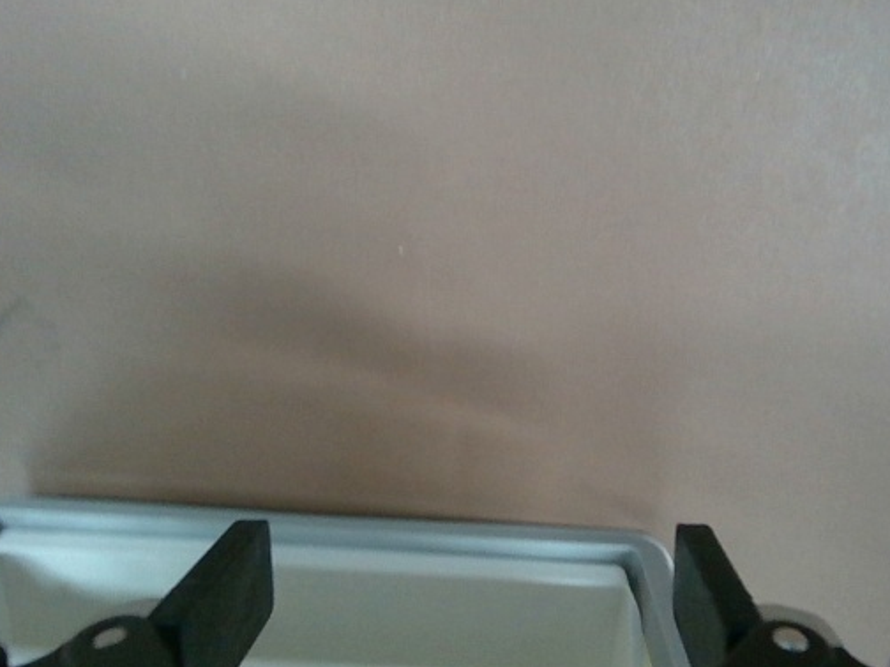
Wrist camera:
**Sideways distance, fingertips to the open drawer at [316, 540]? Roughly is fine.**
left: 3 in

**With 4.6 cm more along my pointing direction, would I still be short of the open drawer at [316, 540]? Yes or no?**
yes

